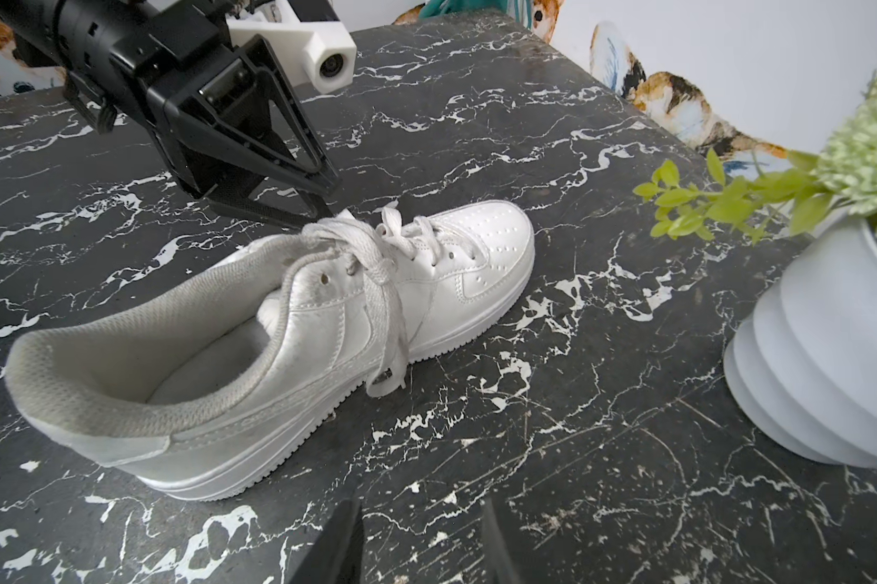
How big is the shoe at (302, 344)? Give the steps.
True span ≈ 25.2 cm
Opposite edges: (59, 442), (534, 251)
Span in the image = √((534 - 59)² + (442 - 251)²) = 512 px
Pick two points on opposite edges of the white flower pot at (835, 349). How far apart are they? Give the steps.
True span ≈ 12.7 cm
Opposite edges: (833, 226), (833, 462)
Span in the image = 462 - 226 = 236 px
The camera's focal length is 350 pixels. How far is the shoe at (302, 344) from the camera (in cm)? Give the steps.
Distance = focal length × true span / span in the image = 350 × 25.2 / 512 = 17.2 cm
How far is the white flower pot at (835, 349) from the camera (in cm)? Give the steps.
Distance = focal length × true span / span in the image = 350 × 12.7 / 236 = 18.8 cm
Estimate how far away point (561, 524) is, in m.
0.202
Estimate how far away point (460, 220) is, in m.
0.238
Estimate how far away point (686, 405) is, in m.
0.240
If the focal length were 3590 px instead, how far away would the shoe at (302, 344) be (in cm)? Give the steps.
Distance = focal length × true span / span in the image = 3590 × 25.2 / 512 = 176.7 cm
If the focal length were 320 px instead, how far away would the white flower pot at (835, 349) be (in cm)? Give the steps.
Distance = focal length × true span / span in the image = 320 × 12.7 / 236 = 17.2 cm
